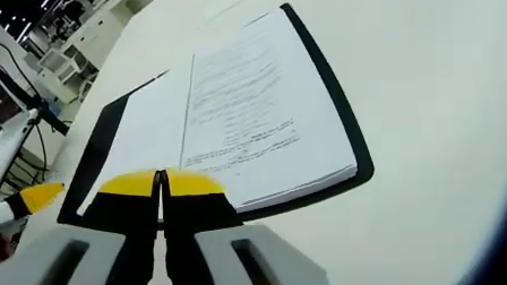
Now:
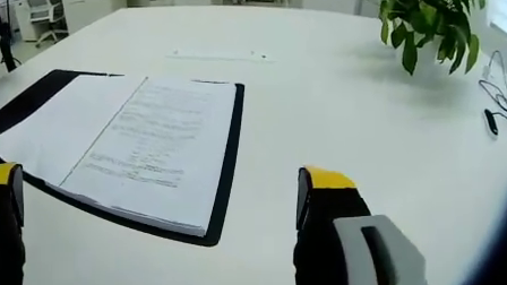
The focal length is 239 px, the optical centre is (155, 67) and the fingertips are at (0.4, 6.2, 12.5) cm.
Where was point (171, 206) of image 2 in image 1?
[308, 162]
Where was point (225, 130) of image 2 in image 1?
[303, 51]
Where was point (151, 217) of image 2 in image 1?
[293, 189]
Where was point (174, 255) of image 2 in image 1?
[344, 209]
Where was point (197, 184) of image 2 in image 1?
[317, 121]
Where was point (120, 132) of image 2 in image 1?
[202, 122]
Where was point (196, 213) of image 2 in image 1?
[338, 151]
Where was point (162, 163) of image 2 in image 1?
[266, 125]
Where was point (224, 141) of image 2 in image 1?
[310, 62]
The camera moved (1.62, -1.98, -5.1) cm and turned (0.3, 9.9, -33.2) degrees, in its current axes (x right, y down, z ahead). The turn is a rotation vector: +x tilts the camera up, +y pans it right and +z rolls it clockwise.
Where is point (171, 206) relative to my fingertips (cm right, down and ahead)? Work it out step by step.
In image 1: (308, 162)
Lens distortion: too large to triangulate
Estimated depth ≈ 22.1 cm
Right of the camera ≈ 1.7 cm
Down from the camera ≈ 14.7 cm
From the fingertips = (right, down, depth) − fingertips = (1.7, 14.7, 22.1) − (0.4, 6.2, 12.5) = (1.3, 8.5, 9.6) cm
Between the fingers? no
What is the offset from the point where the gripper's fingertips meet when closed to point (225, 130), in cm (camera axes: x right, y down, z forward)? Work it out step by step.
In image 1: (303, 51)
Lens distortion: too large to triangulate
Estimated depth ≈ 32.4 cm
Right of the camera ≈ 10.0 cm
Down from the camera ≈ 9.0 cm
From the fingertips = (right, down, depth) − fingertips = (10.0, 9.0, 32.4) − (0.4, 6.2, 12.5) = (9.6, 2.8, 19.9) cm
Between the fingers? no
